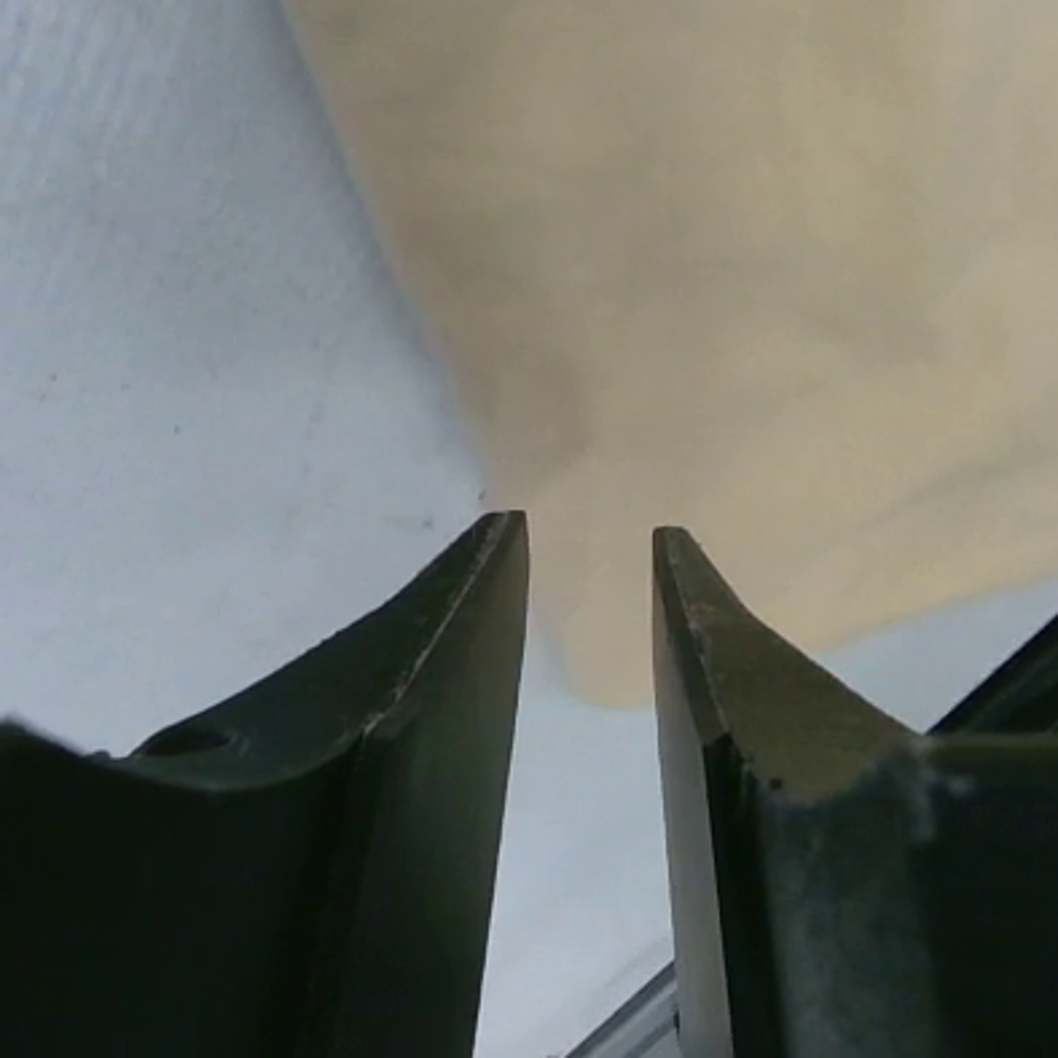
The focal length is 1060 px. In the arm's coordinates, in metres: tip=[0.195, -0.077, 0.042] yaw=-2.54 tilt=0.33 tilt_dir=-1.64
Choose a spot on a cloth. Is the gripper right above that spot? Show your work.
Cloth: pixel (860, 146)
Spot straight below the gripper: (550, 405)
Gap right in the image ≈ 0.052 m
Gap up in the image ≈ 0.038 m
Image right, in the arm's axes = (cos(yaw), sin(yaw)) = (cos(-2.54), sin(-2.54)) = (-0.824, -0.566)
Image up, in the arm's axes = (-sin(yaw), cos(yaw)) = (0.566, -0.824)
Move = gap right × image right + gap up × image up = 0.052 × (-0.824, -0.566) + 0.038 × (0.566, -0.824) = (-0.021, -0.061) m
New position = tip + move = (0.195, -0.077) + (-0.021, -0.061) = (0.174, -0.138) m
Length of the move = √((-0.021)² + (-0.061)²) = 0.065 m
Lined up (within 0.02 m)? 0.065 ≥ 0.02, so no
